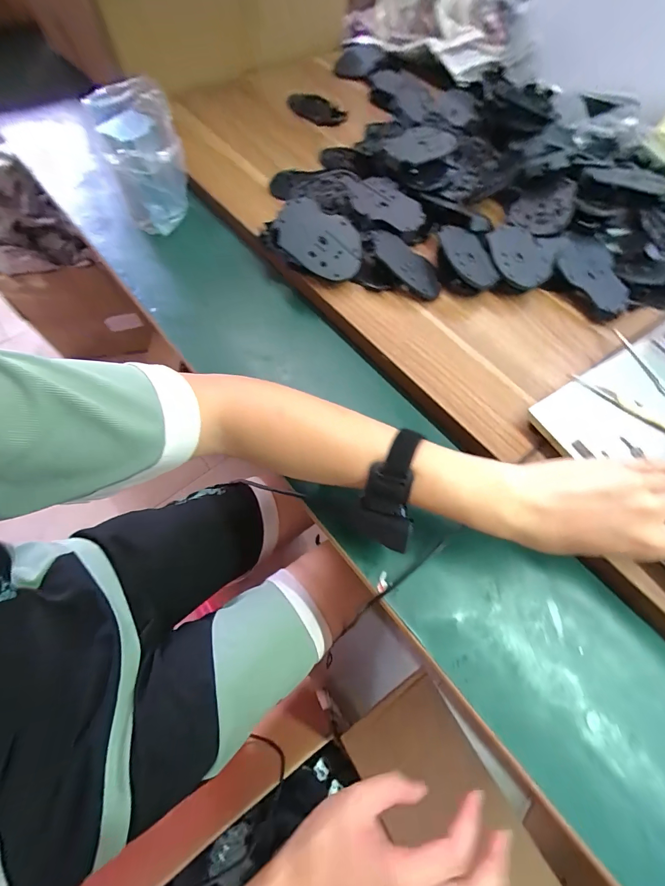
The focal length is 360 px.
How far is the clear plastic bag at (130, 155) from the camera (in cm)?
45.1
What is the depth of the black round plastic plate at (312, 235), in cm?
43.0
